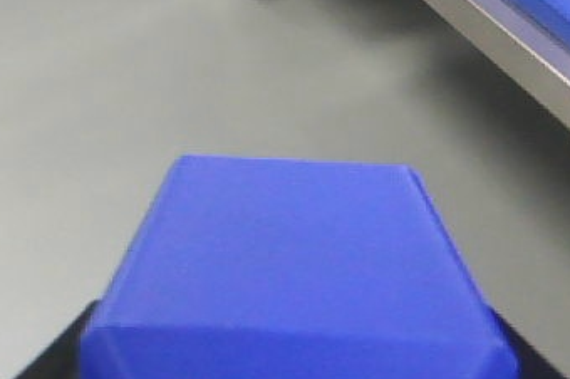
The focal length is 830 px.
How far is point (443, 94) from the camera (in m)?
1.540
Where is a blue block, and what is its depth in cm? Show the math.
Position in the image: (297, 347)
Edges: (81, 370), (515, 373)
Size in the image = √((515 - 81)² + (373 - 370)²) = 434 px
Actual size ≈ 4.7 cm
Depth = focal length · actual size / size in the image = 830 · 4.7 / 434 = 9.0 cm
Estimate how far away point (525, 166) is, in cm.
143.1
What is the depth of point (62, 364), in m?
0.098
